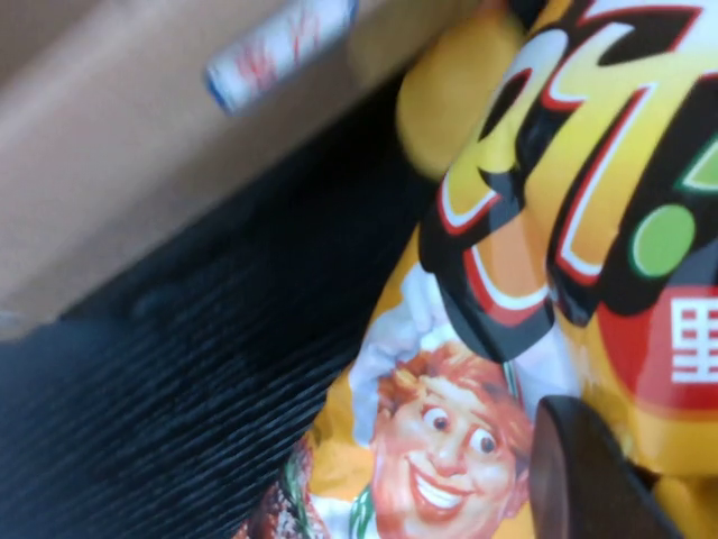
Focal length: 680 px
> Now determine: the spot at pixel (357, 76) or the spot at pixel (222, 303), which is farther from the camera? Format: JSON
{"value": "spot at pixel (222, 303)"}
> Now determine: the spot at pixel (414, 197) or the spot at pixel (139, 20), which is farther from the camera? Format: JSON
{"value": "spot at pixel (414, 197)"}
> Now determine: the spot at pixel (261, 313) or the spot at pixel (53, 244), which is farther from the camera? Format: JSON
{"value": "spot at pixel (261, 313)"}
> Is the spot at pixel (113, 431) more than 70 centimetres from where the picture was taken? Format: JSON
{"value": false}
